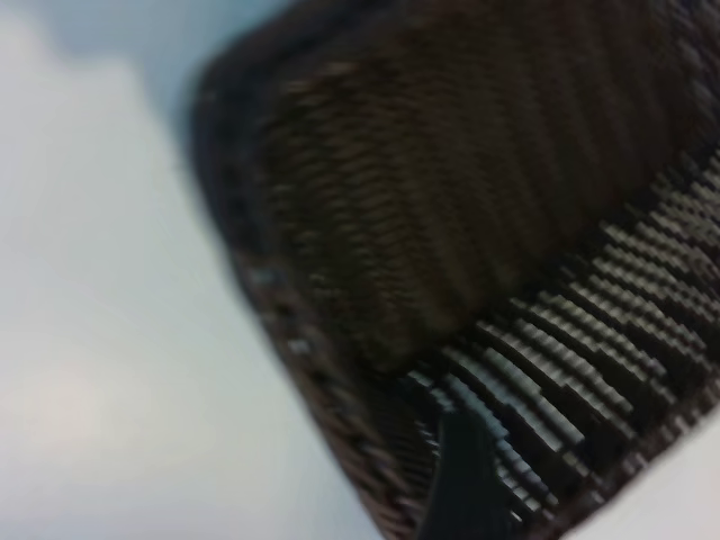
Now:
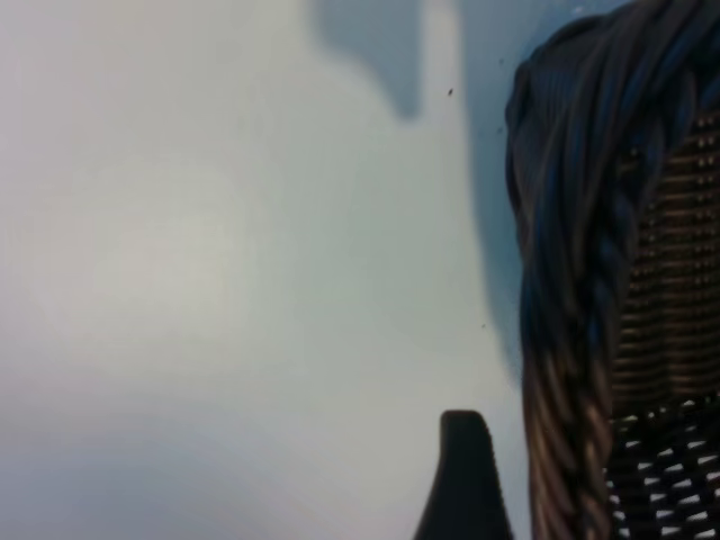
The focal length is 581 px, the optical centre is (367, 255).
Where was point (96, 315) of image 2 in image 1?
out of view
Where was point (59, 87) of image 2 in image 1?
out of view
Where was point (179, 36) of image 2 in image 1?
out of view
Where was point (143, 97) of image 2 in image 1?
out of view
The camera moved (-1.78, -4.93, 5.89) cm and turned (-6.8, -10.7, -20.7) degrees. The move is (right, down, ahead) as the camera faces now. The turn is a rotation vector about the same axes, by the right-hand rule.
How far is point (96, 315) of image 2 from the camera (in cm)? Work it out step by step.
Same point in image 1: out of view, so can't triangulate
Estimated depth ≈ 19.8 cm
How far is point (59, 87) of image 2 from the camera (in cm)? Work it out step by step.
Same point in image 1: out of view, so can't triangulate
Estimated depth ≈ 16.2 cm
